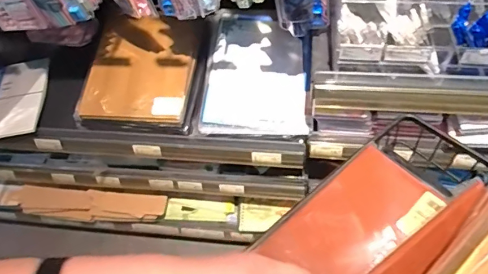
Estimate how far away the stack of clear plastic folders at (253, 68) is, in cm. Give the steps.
Opposite edges: (253, 15), (253, 135)
Real size ≈ 28.3 cm
Size in the image = 135 − 15 = 120 px
Focal length ≈ 430 px
Depth = focal length × real size ÷ size in the image = 430 × 28.3 ÷ 120 = 101.4 cm
